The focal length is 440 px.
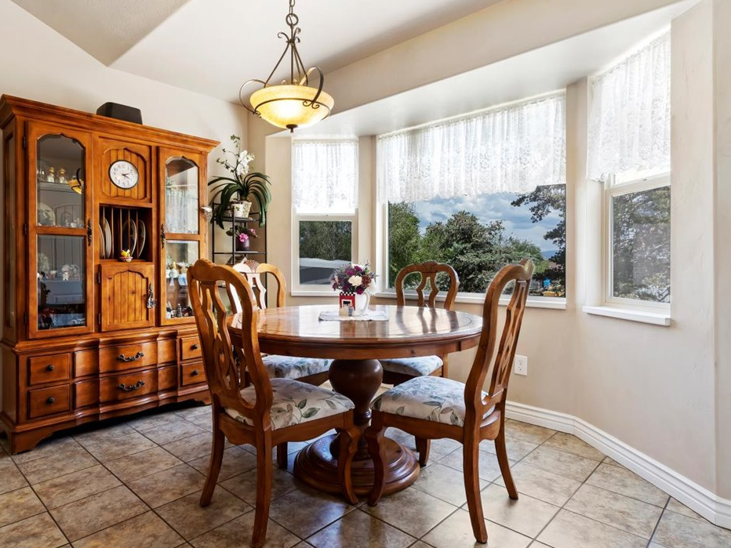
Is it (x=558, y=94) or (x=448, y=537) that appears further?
(x=558, y=94)

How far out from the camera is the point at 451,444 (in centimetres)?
259

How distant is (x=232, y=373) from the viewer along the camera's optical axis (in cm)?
172

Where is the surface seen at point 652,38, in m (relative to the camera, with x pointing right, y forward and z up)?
(1.40, 2.23, 1.16)

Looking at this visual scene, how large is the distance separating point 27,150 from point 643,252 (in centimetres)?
346

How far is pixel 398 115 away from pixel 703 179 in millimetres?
1986

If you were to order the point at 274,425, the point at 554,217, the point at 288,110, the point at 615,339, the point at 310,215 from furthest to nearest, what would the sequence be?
the point at 310,215, the point at 554,217, the point at 615,339, the point at 288,110, the point at 274,425

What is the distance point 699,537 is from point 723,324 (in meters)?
0.82

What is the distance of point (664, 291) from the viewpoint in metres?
2.38

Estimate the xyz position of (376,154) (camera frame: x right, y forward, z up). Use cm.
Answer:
(8, 385, 105)

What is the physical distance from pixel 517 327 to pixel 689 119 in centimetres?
120

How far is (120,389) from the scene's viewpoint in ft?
8.95

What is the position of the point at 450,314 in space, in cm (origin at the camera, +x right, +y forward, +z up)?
(44, 240, -21)

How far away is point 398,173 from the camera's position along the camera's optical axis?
3.70 metres

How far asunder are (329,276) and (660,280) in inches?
96.5

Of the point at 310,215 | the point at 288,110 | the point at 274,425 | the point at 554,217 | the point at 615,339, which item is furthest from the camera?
the point at 310,215

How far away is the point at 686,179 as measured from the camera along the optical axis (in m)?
2.05

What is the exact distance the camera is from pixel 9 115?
2358 millimetres

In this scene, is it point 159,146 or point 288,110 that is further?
point 159,146

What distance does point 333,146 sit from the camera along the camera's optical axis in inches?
154

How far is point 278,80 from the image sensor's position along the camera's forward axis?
3.45 metres

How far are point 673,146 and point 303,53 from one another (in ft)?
7.56

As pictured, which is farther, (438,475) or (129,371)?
(129,371)
